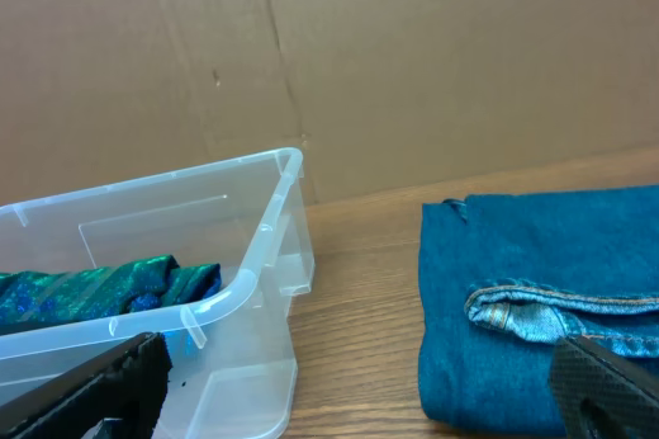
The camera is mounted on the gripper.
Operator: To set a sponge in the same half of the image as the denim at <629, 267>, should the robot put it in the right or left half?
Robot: Right
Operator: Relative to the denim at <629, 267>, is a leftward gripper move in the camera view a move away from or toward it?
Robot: Away from
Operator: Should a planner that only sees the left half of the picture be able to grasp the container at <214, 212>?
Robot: Yes
